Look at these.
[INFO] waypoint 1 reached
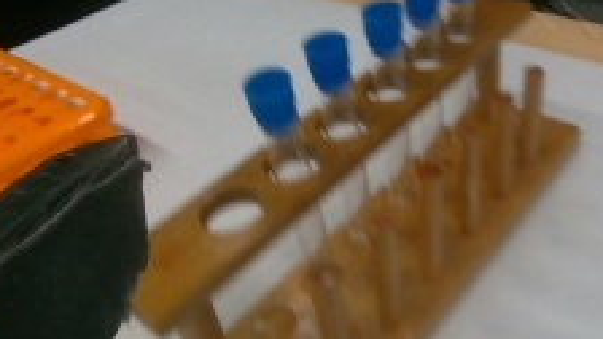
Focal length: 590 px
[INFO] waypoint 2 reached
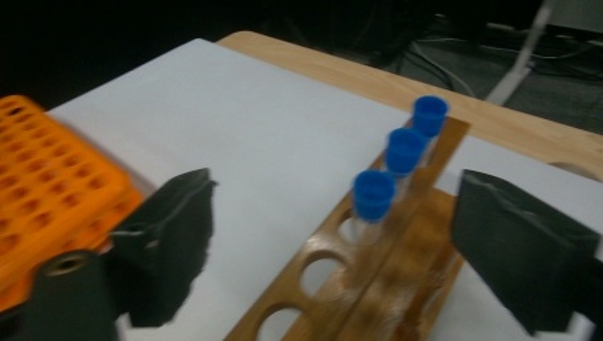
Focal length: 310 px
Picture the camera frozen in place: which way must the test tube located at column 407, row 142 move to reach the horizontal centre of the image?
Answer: left
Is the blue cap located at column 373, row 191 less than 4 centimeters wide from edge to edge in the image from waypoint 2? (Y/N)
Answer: Y
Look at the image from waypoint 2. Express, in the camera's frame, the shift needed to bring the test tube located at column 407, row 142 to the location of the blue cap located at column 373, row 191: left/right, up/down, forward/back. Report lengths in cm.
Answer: 1.9 left, 2.0 down and 1.6 back
